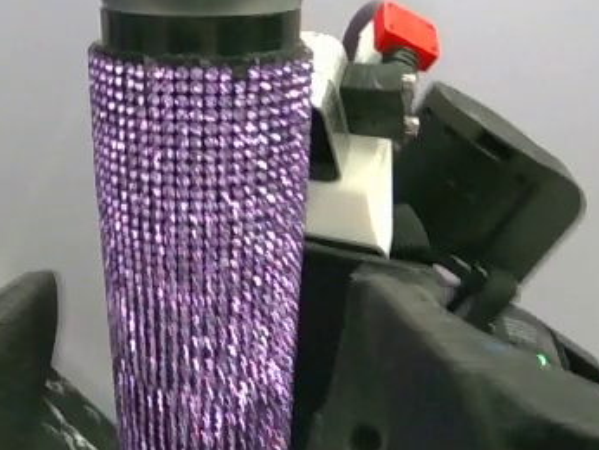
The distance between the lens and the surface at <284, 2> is 10 centimetres.
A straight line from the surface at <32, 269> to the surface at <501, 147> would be 64 centimetres long.
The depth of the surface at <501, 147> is 24 centimetres.
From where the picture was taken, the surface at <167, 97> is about 10 centimetres away.
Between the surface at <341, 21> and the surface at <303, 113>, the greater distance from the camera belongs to the surface at <341, 21>.
